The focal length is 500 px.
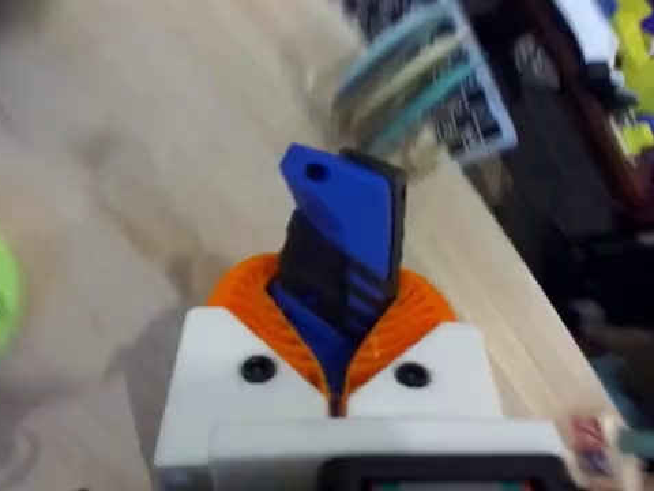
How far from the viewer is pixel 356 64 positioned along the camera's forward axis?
0.346 meters

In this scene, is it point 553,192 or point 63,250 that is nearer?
point 63,250

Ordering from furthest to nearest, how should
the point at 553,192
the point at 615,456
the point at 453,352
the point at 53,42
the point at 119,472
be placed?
1. the point at 553,192
2. the point at 615,456
3. the point at 53,42
4. the point at 119,472
5. the point at 453,352

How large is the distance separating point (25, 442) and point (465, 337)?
0.201 metres

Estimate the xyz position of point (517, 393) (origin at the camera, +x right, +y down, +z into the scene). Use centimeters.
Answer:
(18.8, 14.7, 49.8)

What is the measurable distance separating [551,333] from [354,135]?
1.147 ft

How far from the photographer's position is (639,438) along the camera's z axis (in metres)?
0.559

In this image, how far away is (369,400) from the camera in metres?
0.122

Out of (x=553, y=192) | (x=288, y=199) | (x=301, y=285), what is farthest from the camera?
(x=553, y=192)

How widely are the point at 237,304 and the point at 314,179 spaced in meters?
0.048

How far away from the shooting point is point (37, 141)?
26.0 cm

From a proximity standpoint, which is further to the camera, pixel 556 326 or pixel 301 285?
pixel 556 326

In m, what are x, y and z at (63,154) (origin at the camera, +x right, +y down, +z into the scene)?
(-0.142, -0.049, 0.267)

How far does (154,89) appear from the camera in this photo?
1.034 feet

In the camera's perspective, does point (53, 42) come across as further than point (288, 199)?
No

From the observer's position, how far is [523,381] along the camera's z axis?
511mm

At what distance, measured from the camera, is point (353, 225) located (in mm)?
166

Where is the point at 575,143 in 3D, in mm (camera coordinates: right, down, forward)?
(1477, -605, 2962)

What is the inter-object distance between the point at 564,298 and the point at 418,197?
1990mm

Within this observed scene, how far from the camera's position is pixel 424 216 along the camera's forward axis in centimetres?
46.2

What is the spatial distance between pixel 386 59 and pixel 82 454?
0.953ft

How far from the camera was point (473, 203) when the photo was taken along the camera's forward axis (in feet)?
1.712

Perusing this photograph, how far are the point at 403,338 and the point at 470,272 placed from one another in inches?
13.99
